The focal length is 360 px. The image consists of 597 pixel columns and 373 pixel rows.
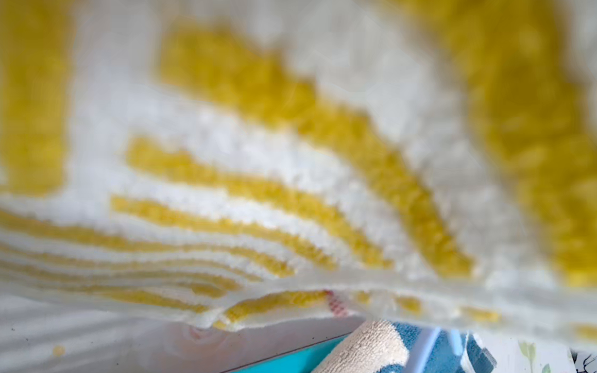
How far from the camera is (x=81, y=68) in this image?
0.048 m

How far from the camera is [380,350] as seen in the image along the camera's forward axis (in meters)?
0.200

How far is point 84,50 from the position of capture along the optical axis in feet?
0.154

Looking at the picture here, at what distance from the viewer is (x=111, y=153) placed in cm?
5.2

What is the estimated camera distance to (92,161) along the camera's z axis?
5.4 centimetres

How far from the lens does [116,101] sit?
0.158ft

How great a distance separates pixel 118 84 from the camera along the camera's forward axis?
0.047 metres

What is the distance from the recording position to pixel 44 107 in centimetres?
5.1
